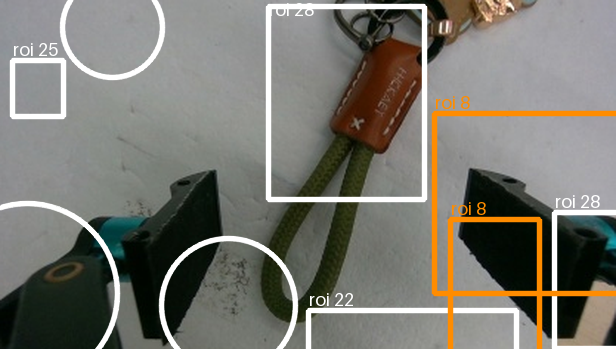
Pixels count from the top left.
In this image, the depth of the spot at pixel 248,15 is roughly 12 centimeters.
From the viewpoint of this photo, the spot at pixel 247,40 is 12 centimeters away.
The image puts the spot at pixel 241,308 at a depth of 12 centimeters.
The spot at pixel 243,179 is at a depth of 12 centimeters.
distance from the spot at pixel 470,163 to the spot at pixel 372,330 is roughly 7 centimeters
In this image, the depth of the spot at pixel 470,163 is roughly 13 centimeters.
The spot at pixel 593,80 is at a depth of 13 centimeters.
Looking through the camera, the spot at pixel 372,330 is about 12 centimeters away.
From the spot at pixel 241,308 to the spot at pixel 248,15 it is 11 centimeters.
